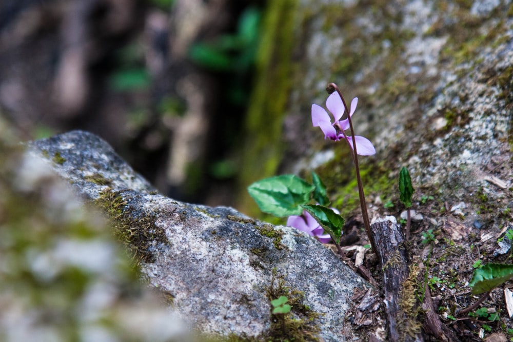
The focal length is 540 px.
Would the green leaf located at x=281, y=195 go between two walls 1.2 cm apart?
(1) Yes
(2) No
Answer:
2
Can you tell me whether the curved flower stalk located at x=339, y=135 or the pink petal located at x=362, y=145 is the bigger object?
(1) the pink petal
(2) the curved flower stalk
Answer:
2
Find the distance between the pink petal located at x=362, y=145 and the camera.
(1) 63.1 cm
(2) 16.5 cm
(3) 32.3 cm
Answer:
3
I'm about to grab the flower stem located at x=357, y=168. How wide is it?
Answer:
0.2 cm
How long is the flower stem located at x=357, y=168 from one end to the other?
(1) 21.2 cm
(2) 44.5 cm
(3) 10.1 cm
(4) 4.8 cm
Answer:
3
